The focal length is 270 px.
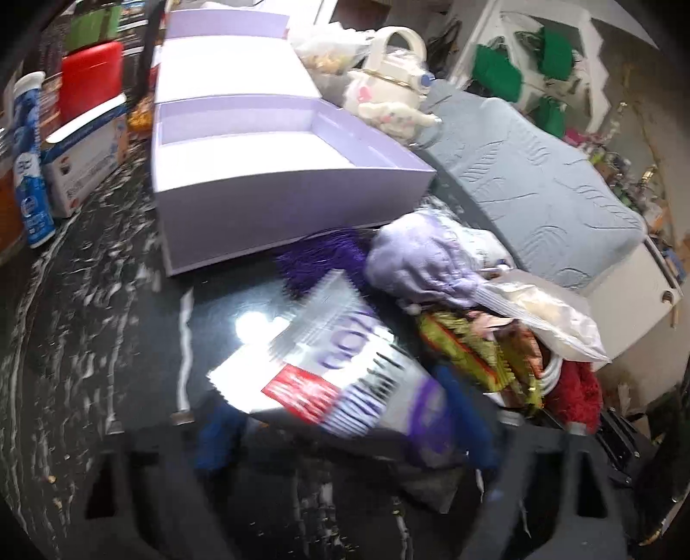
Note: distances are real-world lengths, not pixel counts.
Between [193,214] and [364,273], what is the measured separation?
0.115m

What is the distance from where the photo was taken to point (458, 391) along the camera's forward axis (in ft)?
0.290

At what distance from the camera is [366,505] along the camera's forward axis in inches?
3.66

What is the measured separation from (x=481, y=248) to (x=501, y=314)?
61mm

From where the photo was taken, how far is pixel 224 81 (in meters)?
0.228

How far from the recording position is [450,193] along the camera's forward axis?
13.77 inches

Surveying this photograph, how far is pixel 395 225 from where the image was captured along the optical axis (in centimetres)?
16.4

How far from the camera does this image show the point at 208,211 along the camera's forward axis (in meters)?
0.123

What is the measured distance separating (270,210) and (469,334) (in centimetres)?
13.1

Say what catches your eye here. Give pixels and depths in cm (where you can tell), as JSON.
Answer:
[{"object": "red tin", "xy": [90, 77]}, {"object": "silver-and-purple snack bag", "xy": [337, 370]}, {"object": "black marble table", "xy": [95, 301]}, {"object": "open lilac box", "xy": [293, 202], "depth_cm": 15.6}, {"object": "blue tube", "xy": [28, 163]}, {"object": "lilac cloth pouch", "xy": [423, 258], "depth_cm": 14.5}]

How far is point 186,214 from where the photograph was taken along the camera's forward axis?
0.380 feet

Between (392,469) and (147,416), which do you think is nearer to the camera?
(147,416)

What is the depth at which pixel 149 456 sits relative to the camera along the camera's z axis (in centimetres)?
5.2

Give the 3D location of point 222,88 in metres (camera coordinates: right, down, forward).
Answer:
(-0.146, -0.246, 0.225)

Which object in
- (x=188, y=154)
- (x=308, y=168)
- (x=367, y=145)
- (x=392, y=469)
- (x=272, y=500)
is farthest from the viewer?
(x=367, y=145)

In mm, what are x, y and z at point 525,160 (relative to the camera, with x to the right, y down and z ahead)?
(364, -263, 390)

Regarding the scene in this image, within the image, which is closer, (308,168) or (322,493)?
(322,493)

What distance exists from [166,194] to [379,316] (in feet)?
0.462
